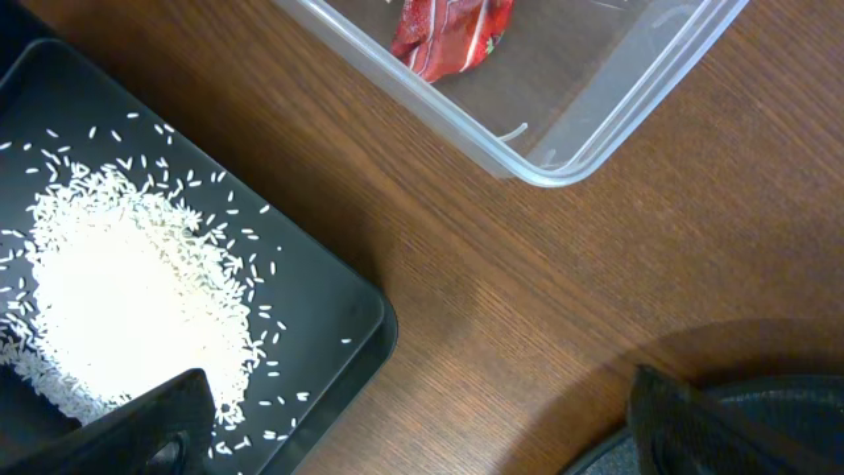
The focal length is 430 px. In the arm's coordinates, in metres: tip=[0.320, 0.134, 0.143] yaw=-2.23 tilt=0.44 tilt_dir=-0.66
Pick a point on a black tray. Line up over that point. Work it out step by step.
Black tray: at (62, 98)
Going straight down, the gripper lands at: (421, 292)
Offset right in the image ~ -0.201 m
Offset up in the image ~ 0.106 m
Image right, in the arm's axes = (cos(yaw), sin(yaw)) = (cos(-2.23), sin(-2.23)) = (-0.612, -0.790)
Image up, in the arm's axes = (-sin(yaw), cos(yaw)) = (0.790, -0.612)
Move = offset right * image right + offset up * image up = -0.201 * (-0.612, -0.790) + 0.106 * (0.790, -0.612) = (0.207, 0.094) m
Target = tip + move = (0.320, 0.134) + (0.207, 0.094) = (0.527, 0.228) m
Length of the move = sqrt(0.207**2 + 0.094**2) = 0.227 m
Lined up already (within 0.02 m)? 0.227 >= 0.02, so no
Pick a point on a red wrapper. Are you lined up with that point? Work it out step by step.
Red wrapper: at (450, 32)
Going straight down, the gripper lands at: (421, 292)
Offset right in the image ~ 0.013 m
Offset up in the image ~ 0.137 m
Image right, in the arm's axes = (cos(yaw), sin(yaw)) = (cos(-2.23), sin(-2.23)) = (-0.612, -0.790)
Image up, in the arm's axes = (-sin(yaw), cos(yaw)) = (0.790, -0.612)
Move = offset right * image right + offset up * image up = 0.013 * (-0.612, -0.790) + 0.137 * (0.790, -0.612) = (0.100, -0.094) m
Target = tip + move = (0.320, 0.134) + (0.100, -0.094) = (0.420, 0.040) m
Length of the move = sqrt(0.100**2 + (-0.094)**2) = 0.137 m
Lined up (within 0.02 m)? 0.137 >= 0.02, so no
